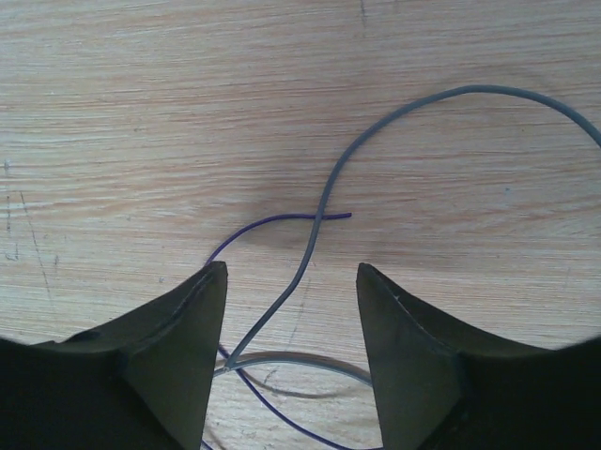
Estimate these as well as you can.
Relative to the camera, pixel (389,68) sits at a depth of 0.147 m.
In the real scene, pixel (110,255) and pixel (549,17) are separated by 0.210 m, point to point.
Along the camera's viewing axis, pixel (140,140) is 0.162 m out.
Measured from the camera, pixel (451,289) is 0.159 m away.
Looking at pixel (549,17) and pixel (48,293), the one further back is pixel (48,293).
In camera coordinates, pixel (110,255) has a depth of 0.172 m.
As far as I can tell, pixel (235,270) is 0.168 m from the camera.
